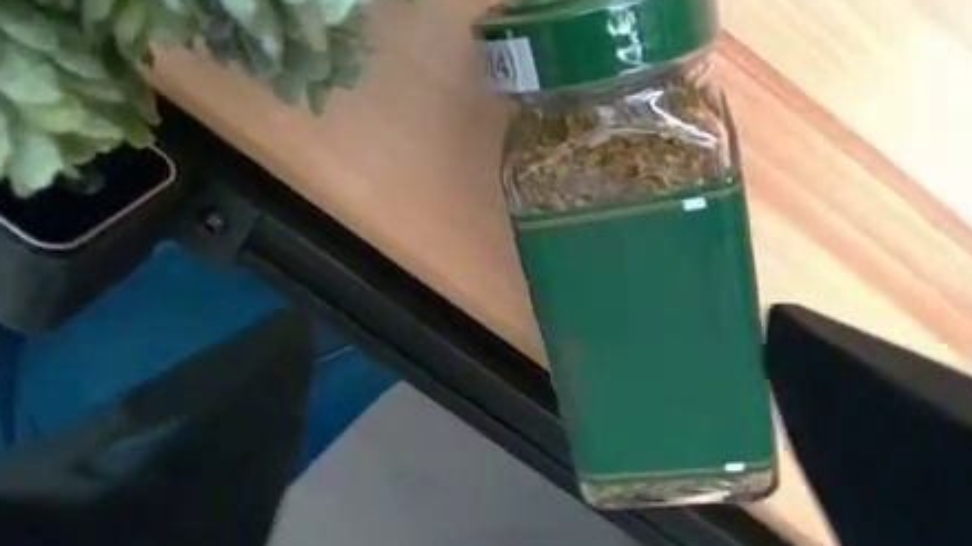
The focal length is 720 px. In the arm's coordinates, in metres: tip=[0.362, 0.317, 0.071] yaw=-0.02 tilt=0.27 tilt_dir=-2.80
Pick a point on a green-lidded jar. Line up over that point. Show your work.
Green-lidded jar: at (622, 169)
Going straight down, the gripper lands at: (573, 260)
Error right in the image: about 0.008 m
Error up in the image: about 0.018 m
Image right, in the arm's axes = (cos(yaw), sin(yaw)) = (cos(-0.02), sin(-0.02)) = (1.000, -0.020)
Image up, in the arm's axes = (-sin(yaw), cos(yaw)) = (0.020, 1.000)
Move = error right * image right + error up * image up = 0.008 * (1.000, -0.020) + 0.018 * (0.020, 1.000) = (0.008, 0.018) m
Goal = tip + move = (0.362, 0.317) + (0.008, 0.018) = (0.370, 0.335) m
Distance to move = sqrt(0.008^2 + 0.018^2) = 0.01970 m
Lined up before the move (within 0.02 m)? 0.01970 < 0.02, so yes
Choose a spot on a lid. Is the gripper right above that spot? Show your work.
Lid: at (598, 25)
Going straight down, the gripper lands at: (573, 260)
Error right in the image: about 0.001 m
Error up in the image: about 0.042 m
Image right, in the arm's axes = (cos(yaw), sin(yaw)) = (cos(-0.02), sin(-0.02)) = (1.000, -0.020)
Image up, in the arm's axes = (-sin(yaw), cos(yaw)) = (0.020, 1.000)
Move = error right * image right + error up * image up = 0.001 * (1.000, -0.020) + 0.042 * (0.020, 1.000) = (0.002, 0.042) m
Goal = tip + move = (0.362, 0.317) + (0.002, 0.042) = (0.364, 0.359) m
Distance to move = sqrt(0.002^2 + 0.042^2) = 0.042 m
Lined up (within 0.02 m)? 0.042 >= 0.02, so no
